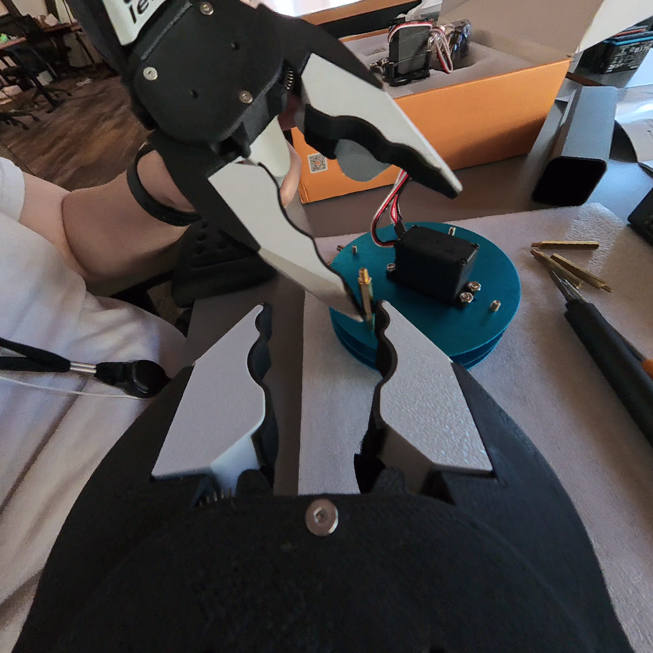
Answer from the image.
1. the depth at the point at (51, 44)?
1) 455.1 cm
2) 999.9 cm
1) 455.1 cm
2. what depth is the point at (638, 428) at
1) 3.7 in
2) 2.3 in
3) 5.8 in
3) 5.8 in
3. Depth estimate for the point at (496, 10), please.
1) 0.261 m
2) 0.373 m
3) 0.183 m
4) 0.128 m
2) 0.373 m
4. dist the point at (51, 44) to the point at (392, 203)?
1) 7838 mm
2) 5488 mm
1) 7838 mm
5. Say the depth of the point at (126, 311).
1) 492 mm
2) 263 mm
2) 263 mm
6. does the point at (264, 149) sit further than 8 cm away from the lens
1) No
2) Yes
2) Yes
